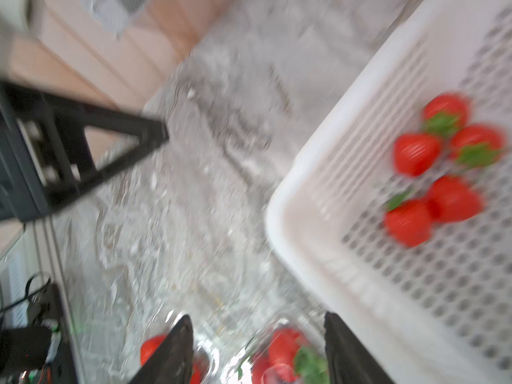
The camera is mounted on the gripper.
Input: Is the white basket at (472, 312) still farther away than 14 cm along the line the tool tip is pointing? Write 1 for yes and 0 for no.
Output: 0
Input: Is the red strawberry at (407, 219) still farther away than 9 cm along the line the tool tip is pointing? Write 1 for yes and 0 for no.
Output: 1
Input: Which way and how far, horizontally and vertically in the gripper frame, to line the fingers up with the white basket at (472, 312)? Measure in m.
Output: right: 0.182, down: 0.081
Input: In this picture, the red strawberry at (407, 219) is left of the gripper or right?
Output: right
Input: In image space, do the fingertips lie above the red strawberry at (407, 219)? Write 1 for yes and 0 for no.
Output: 0
